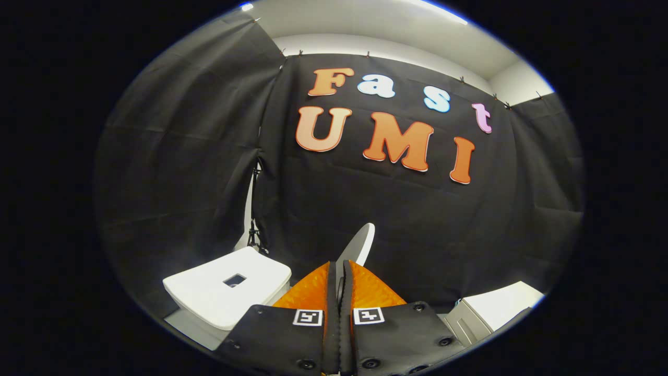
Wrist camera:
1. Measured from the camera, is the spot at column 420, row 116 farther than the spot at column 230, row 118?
yes
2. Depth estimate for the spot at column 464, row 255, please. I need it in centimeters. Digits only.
79
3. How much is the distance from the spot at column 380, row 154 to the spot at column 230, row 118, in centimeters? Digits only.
86
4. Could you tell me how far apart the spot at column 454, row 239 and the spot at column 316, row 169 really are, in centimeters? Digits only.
98
